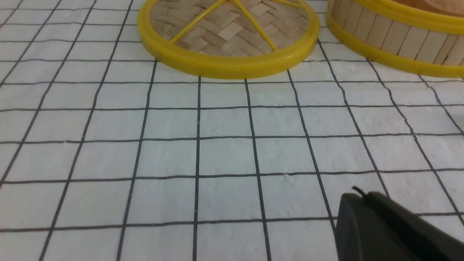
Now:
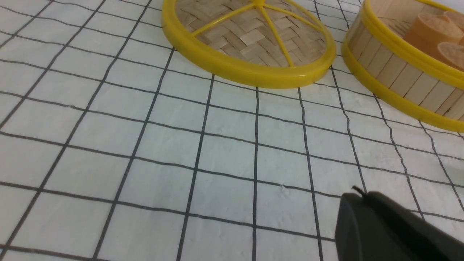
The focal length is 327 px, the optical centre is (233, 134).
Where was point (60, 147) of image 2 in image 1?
[63, 183]
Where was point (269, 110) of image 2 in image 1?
[261, 100]
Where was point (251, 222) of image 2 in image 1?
[260, 217]
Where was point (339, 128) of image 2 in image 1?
[335, 102]
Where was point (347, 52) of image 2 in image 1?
[332, 22]
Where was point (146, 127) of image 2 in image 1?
[142, 145]
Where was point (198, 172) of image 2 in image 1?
[200, 179]
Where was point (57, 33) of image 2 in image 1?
[41, 72]
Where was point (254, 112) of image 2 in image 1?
[246, 105]
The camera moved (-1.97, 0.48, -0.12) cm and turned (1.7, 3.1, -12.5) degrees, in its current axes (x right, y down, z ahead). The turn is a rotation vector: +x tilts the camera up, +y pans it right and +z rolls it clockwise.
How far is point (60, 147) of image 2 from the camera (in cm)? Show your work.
Match in image 1: (63, 183)
Lens distortion: small
Without the rotation = (63, 183) rotated by (-1.7, -3.1, 12.5) degrees = (31, 153)
Shift in x = 31 - 60 = -29 px
Pixels from centre = 31 - 233 = -202 px
Depth = (focal length · move right - pixels from centre · move ahead) / shift = (327 · (-1.97) - (-202) · (-0.12)) / (-29) = (-644.19 - 24.24) / (-29) = -668.43 / (-29) = 23.0 cm
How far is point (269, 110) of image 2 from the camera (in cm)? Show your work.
Match in image 1: (261, 100)
Lens distortion: small
Without the rotation = (261, 100) rotated by (-1.7, -3.1, 12.5) degrees = (249, 115)
Shift in x = 249 - 269 = -20 px
Pixels from centre = 249 - 233 = 16 px
Depth = (focal length · move right - pixels from centre · move ahead) / shift = (327 · (-1.97) - 16 · (-0.12)) / (-20) = (-644.19 - (-1.92)) / (-20) = -642.27 / (-20) = 32.1 cm
